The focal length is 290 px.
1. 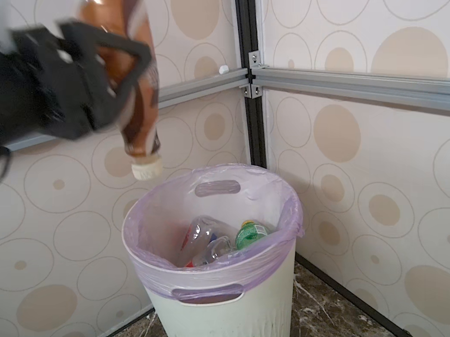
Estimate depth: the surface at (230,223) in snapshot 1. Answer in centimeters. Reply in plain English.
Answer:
The camera is 58.0 centimetres from the surface at (230,223) in snapshot 1.
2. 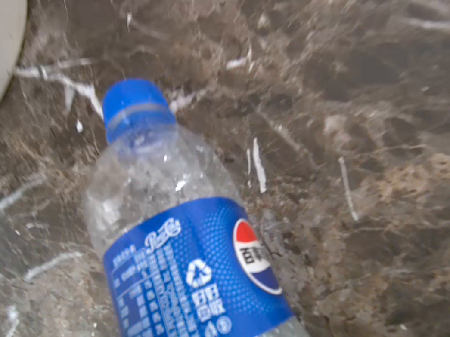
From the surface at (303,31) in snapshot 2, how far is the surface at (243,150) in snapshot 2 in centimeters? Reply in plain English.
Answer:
It's about 6.5 centimetres.
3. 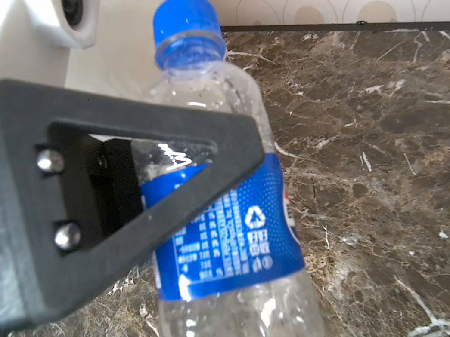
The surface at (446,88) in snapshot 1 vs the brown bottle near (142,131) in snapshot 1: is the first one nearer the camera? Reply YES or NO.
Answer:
NO
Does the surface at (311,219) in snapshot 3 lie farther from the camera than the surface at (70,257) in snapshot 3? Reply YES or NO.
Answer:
YES
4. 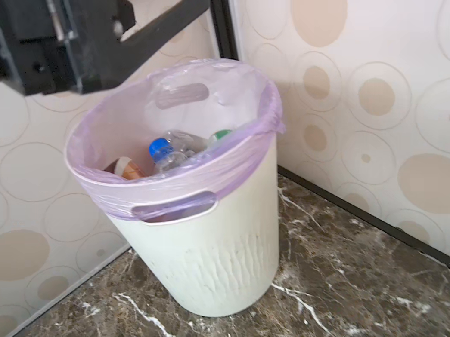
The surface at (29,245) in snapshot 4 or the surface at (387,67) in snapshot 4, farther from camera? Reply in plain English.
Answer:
I think the surface at (29,245) in snapshot 4.
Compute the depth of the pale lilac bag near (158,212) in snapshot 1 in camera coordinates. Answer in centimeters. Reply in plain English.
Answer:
The depth is 50.7 centimetres.
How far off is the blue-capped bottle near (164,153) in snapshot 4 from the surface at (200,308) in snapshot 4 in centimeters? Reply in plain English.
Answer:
Best guess: 23.5 centimetres.
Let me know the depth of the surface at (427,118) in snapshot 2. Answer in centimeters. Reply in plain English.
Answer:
Depth: 12.4 centimetres.
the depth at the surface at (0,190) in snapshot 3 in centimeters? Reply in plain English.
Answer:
8.0 centimetres or so.
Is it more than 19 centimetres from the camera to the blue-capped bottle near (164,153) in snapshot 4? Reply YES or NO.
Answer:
YES
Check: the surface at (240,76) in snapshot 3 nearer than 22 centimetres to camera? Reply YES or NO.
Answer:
YES
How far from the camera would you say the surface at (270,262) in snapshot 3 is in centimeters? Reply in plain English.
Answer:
Somewhere near 9.5 centimetres.
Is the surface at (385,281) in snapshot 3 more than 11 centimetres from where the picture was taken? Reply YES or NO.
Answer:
YES
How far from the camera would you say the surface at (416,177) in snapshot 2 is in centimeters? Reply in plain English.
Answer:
It's about 11.8 centimetres away.
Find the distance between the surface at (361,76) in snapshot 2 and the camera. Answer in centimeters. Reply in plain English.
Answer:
Depth: 13.8 centimetres.
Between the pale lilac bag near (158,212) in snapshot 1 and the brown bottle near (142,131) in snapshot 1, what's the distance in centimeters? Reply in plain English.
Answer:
That's roughly 25.0 centimetres.
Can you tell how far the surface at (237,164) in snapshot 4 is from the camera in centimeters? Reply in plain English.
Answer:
28.6 centimetres.
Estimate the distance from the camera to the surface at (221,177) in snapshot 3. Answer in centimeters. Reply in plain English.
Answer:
The camera is 9.3 centimetres from the surface at (221,177) in snapshot 3.
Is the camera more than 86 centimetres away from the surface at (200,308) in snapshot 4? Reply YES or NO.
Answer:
NO
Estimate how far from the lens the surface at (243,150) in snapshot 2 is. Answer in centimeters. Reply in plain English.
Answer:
Its depth is about 14.6 centimetres.
